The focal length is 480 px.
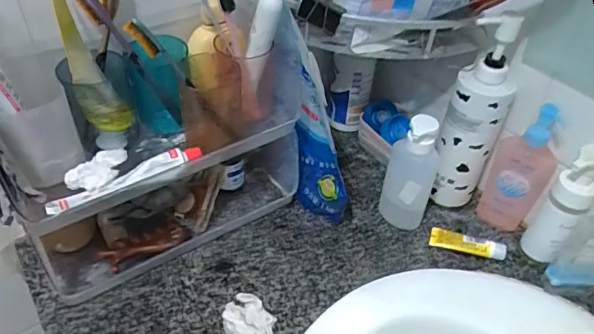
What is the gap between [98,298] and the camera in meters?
0.564

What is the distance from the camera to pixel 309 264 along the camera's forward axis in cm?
61.5

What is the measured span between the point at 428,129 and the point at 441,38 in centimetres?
16.1

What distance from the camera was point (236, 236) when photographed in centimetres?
64.1

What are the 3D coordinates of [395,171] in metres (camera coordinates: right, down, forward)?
(0.125, 0.006, 0.613)

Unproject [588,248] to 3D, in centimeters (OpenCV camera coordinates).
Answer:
(32.6, 9.0, 53.7)

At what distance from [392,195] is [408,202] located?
24 mm

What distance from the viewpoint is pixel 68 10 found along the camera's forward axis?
1.596 feet

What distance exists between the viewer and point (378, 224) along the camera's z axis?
2.185 ft

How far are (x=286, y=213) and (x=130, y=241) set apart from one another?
20.7 cm

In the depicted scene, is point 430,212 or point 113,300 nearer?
point 113,300

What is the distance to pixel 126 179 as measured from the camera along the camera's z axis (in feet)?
1.667

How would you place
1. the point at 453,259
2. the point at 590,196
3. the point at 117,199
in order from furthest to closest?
the point at 453,259 → the point at 590,196 → the point at 117,199

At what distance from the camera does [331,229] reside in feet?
2.145

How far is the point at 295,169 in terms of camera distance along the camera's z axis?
66.2 centimetres

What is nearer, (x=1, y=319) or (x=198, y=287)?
(x=198, y=287)

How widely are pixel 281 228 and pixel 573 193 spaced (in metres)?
0.359

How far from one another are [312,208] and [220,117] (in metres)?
0.201

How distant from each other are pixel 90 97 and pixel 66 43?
0.060m

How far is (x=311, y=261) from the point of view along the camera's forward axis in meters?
0.618

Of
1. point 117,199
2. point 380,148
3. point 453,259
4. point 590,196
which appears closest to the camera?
point 117,199

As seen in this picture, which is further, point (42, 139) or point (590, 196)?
point (590, 196)

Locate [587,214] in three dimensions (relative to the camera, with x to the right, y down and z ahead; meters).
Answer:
(0.333, 0.054, 0.551)
